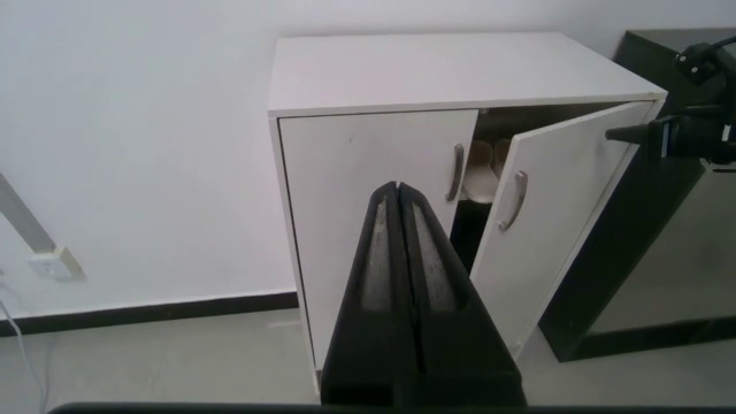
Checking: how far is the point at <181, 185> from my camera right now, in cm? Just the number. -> 76.1
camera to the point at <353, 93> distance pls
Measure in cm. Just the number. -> 42.2
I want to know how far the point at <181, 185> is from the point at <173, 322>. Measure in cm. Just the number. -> 47.3
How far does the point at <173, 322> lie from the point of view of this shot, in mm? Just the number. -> 1030
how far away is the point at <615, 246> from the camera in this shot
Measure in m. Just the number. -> 0.740
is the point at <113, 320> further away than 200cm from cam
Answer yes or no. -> no
